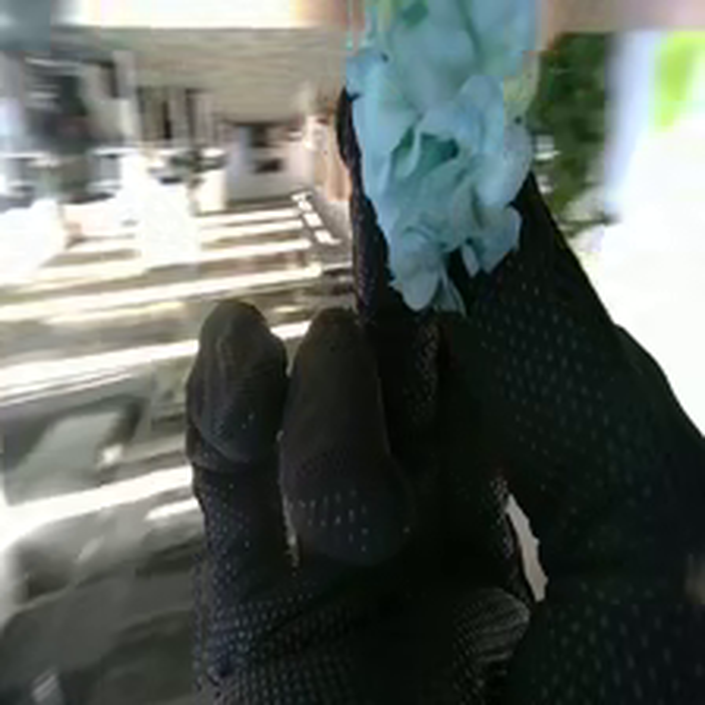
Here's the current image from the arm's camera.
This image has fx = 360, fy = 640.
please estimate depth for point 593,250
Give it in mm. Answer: 2088 mm.
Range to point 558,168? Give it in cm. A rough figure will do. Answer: 207 cm.
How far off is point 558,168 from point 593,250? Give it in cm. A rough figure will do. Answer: 34 cm.
